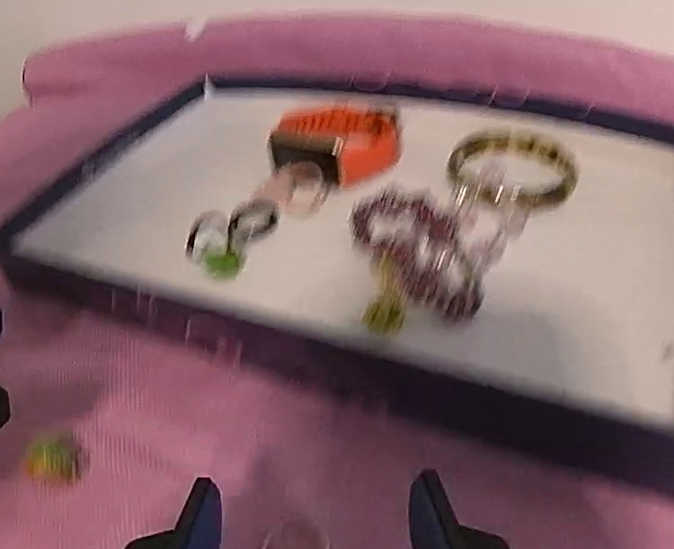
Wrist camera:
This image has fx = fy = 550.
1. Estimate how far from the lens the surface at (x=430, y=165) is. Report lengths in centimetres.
It's about 26.7 centimetres away.
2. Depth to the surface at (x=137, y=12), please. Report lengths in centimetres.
47.0 centimetres.
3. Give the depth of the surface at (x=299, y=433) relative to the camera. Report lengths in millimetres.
I'd estimate 159 millimetres.
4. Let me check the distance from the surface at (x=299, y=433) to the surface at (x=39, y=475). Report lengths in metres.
It's about 0.089 metres.
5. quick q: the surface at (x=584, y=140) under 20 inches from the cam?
Yes.
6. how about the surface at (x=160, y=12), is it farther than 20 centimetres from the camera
Yes.
